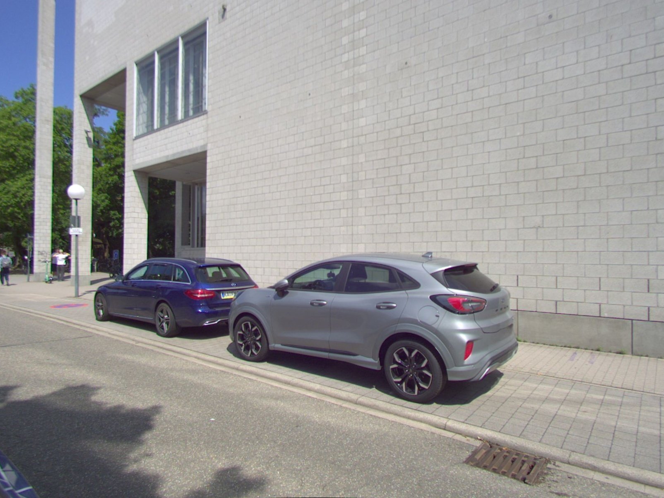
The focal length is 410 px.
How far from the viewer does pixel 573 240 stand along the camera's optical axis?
22.4 ft

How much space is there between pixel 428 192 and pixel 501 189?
4.55ft

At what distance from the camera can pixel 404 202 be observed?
28.5 feet

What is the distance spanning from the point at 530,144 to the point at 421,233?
2469 mm

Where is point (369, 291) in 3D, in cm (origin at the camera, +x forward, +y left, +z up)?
(484, -44, -48)

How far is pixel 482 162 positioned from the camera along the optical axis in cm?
771

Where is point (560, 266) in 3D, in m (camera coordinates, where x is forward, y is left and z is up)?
(6.93, -3.74, -0.28)

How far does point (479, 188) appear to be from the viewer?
25.4 ft

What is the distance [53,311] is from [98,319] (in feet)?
10.8

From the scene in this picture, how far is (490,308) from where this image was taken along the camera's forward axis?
419 cm

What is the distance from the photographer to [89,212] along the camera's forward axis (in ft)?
64.6

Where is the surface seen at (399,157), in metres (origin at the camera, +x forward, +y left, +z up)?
(8.78, -1.42, 1.87)

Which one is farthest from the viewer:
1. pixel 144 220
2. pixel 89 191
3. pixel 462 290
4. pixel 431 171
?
pixel 89 191

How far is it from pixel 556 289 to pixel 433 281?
3.63 metres

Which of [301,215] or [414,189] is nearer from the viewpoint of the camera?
[414,189]

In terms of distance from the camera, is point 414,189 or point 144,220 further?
point 144,220

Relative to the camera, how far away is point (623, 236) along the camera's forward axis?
6.41 m

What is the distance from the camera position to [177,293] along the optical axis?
23.9 ft

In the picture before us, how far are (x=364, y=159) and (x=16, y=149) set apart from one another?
32.5 meters

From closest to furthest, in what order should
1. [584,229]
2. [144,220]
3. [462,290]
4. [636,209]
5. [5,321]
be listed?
1. [462,290]
2. [636,209]
3. [584,229]
4. [5,321]
5. [144,220]

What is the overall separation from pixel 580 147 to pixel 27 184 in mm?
32400

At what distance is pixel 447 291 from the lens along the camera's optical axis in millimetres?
4326

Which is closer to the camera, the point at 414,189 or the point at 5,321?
the point at 414,189
